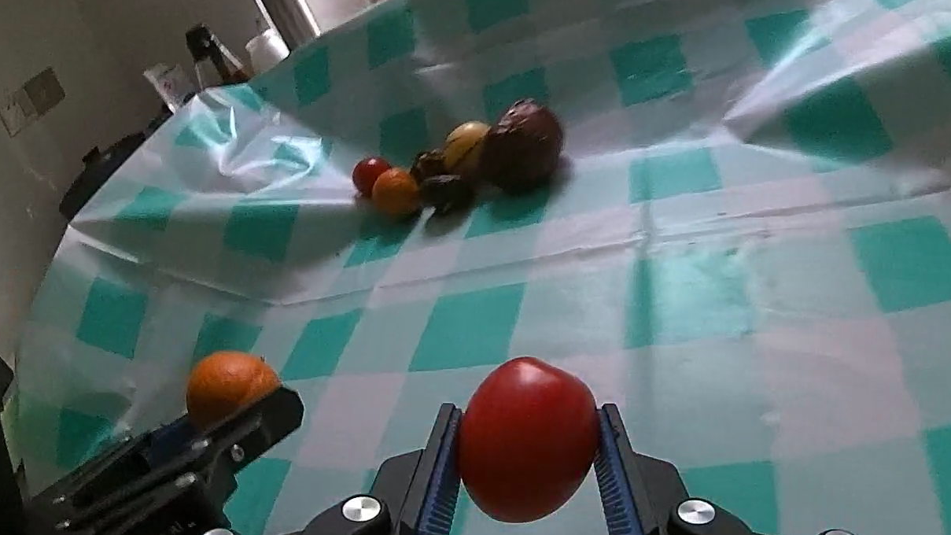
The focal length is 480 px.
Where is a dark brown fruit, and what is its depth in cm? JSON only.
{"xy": [522, 149], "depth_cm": 31.4}
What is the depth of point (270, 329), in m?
0.337
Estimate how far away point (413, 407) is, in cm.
22.4
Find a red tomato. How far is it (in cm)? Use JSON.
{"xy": [531, 422], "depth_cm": 10.5}
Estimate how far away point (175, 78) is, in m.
0.627
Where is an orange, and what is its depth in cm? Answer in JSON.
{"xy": [230, 380], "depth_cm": 15.6}
